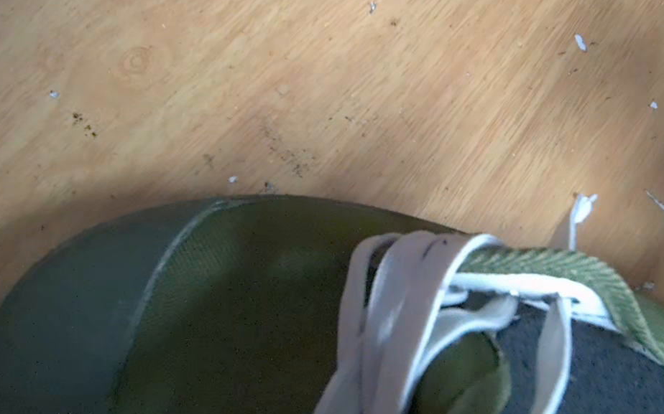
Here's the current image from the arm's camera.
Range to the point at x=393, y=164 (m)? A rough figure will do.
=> 0.20 m.
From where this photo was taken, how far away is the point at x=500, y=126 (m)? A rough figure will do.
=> 0.20 m.
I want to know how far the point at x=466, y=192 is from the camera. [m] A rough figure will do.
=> 0.20 m.
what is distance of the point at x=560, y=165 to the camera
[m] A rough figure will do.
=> 0.20 m.
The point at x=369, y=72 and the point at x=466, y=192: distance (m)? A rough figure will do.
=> 0.06 m.
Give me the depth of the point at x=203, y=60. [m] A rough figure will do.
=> 0.20 m.
